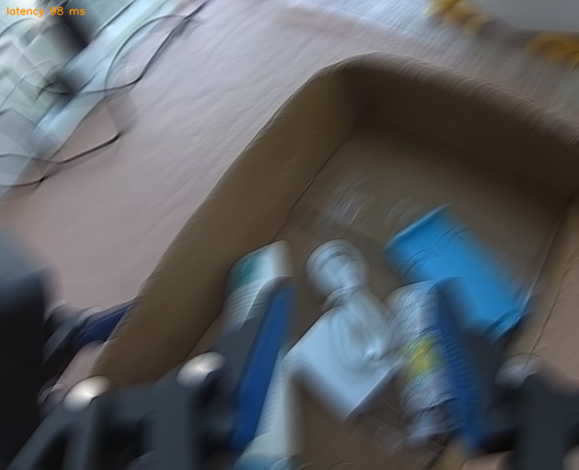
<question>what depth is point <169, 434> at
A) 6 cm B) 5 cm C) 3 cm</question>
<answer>A</answer>
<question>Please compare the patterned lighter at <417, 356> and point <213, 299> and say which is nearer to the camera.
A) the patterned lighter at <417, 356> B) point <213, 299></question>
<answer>A</answer>
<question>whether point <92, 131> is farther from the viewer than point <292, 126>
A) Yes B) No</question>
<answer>A</answer>
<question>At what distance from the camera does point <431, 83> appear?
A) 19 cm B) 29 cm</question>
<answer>A</answer>
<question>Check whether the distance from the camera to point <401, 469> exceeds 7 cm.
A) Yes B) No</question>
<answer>A</answer>
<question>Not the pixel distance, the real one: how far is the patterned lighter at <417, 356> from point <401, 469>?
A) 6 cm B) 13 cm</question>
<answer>A</answer>
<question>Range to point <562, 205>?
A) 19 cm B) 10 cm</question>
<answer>A</answer>
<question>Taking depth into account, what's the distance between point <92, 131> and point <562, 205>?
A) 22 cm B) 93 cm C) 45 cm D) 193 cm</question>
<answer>C</answer>
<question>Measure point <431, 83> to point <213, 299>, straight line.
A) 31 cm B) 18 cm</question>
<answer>B</answer>
